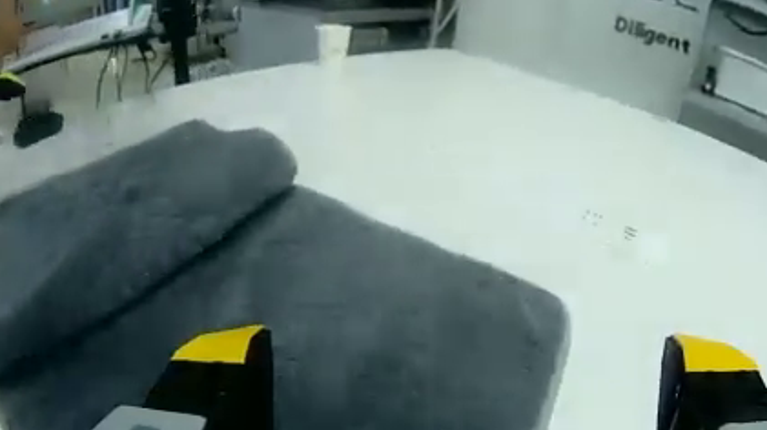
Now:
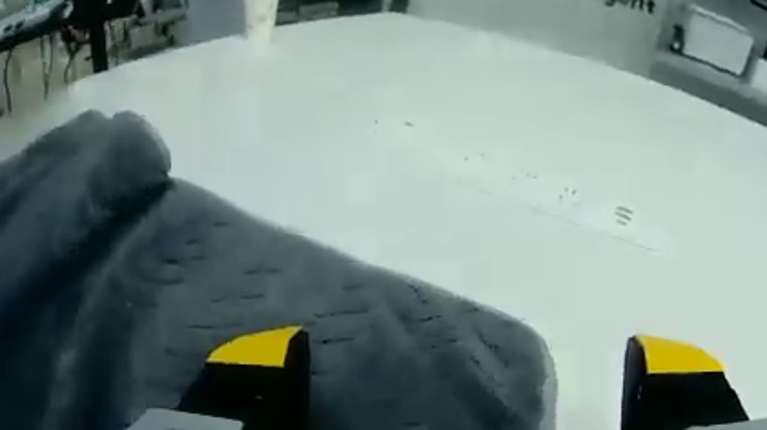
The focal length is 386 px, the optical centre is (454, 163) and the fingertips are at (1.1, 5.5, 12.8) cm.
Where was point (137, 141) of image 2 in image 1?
[274, 155]
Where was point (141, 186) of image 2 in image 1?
[275, 189]
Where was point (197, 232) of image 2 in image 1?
[326, 226]
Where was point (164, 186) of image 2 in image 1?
[289, 191]
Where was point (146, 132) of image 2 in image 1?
[280, 149]
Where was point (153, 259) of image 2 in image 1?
[294, 243]
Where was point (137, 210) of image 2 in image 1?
[269, 208]
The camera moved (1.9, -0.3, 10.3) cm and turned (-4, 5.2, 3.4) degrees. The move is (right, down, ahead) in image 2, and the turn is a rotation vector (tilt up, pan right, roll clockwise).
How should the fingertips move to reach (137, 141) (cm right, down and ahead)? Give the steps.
Match in image 1: (274, 155)
Lens distortion: too large to triangulate
Depth ≈ 17.6 cm
Right of the camera ≈ -19.3 cm
Down from the camera ≈ -1.4 cm
From the fingertips = (right, down, depth) − fingertips = (-19.3, -1.4, 17.6) − (1.1, 5.5, 12.8) = (-20.4, -6.9, 4.8) cm
Between the fingers? no
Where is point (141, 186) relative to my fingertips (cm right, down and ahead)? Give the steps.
Match in image 1: (275, 189)
Lens distortion: too large to triangulate
Depth ≈ 18.1 cm
Right of the camera ≈ -19.5 cm
Down from the camera ≈ 1.4 cm
From the fingertips = (right, down, depth) − fingertips = (-19.5, 1.4, 18.1) − (1.1, 5.5, 12.8) = (-20.6, -4.1, 5.3) cm
Between the fingers? no
